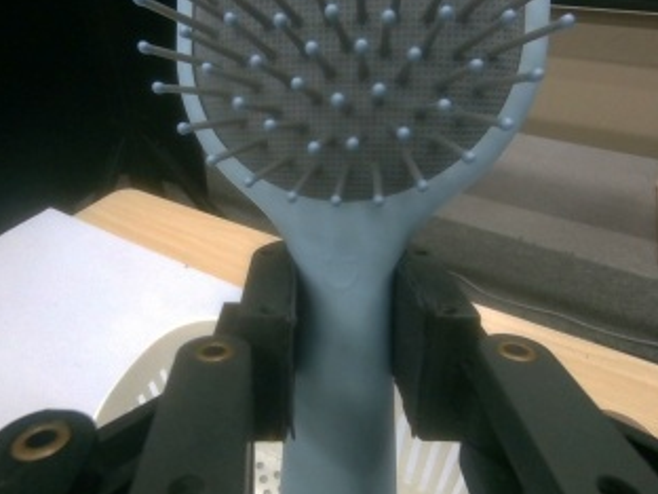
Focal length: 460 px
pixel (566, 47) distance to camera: 132.1 cm
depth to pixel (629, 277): 143.5 cm
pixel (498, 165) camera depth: 200.4 cm
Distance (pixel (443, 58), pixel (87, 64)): 131.1 cm
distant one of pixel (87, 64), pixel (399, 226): Pixel (87, 64)
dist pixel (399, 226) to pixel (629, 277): 161.8 cm
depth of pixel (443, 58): 8.0 cm
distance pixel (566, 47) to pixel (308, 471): 152.0 cm
